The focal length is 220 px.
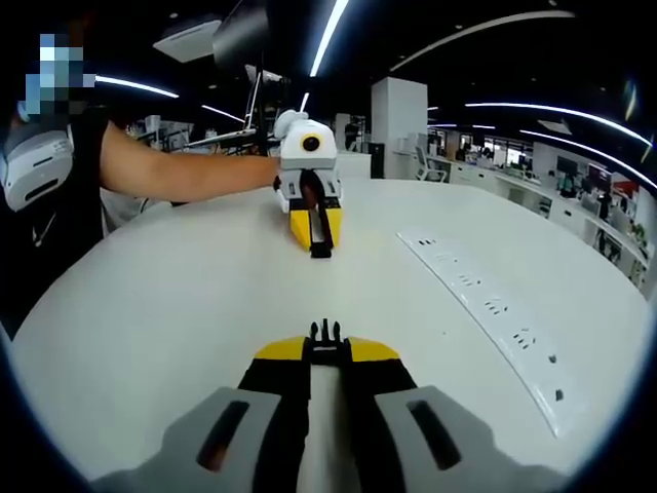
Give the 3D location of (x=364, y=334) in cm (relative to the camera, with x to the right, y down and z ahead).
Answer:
(2.5, 5.9, 13.6)

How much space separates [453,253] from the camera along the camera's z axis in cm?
23.2

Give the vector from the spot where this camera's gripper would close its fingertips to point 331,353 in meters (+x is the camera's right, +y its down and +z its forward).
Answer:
(-0.009, 0.008, -0.010)

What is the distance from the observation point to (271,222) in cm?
32.9

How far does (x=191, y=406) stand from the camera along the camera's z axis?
7.9 centimetres

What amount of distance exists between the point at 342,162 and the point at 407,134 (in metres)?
3.052

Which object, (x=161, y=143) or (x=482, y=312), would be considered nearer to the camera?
(x=482, y=312)

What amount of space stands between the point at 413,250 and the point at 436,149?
441.9cm

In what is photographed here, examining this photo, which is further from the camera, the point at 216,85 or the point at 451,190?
the point at 216,85

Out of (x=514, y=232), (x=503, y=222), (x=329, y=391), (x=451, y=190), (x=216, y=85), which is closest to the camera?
(x=329, y=391)

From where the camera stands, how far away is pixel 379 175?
4520mm

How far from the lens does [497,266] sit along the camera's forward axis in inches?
7.90

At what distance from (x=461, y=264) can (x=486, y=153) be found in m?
5.918

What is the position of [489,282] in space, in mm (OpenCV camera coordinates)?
(165, 37, 175)

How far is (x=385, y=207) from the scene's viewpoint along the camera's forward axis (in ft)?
1.294

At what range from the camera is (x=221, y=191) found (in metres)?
0.351

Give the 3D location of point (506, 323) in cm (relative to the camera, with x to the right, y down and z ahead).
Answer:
(14.7, 6.3, 12.5)

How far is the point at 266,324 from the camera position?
145 mm

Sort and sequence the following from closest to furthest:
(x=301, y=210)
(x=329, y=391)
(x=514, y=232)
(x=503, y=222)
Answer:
(x=329, y=391), (x=301, y=210), (x=514, y=232), (x=503, y=222)

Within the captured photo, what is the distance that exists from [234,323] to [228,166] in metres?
0.292

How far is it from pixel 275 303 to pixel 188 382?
3.63 inches

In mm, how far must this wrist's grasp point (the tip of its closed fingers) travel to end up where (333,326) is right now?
18

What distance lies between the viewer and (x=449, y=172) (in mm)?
2621

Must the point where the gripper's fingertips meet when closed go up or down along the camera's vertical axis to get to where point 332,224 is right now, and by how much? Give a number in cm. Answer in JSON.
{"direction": "up", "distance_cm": 8.1}

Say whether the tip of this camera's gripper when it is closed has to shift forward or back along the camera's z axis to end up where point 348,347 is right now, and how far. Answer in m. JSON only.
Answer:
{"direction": "back", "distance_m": 0.021}

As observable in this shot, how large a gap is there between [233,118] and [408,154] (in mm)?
5163
